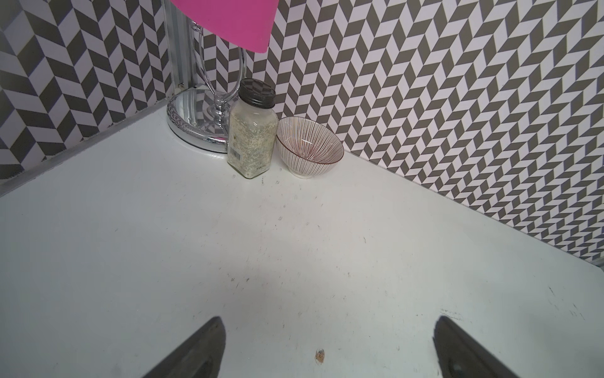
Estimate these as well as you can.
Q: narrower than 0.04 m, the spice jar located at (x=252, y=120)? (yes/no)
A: No.
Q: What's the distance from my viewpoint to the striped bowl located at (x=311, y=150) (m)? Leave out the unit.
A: 0.385
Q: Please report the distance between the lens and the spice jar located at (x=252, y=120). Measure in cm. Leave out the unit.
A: 25.9
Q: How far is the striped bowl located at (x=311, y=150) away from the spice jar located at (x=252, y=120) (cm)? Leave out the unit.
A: 14.2
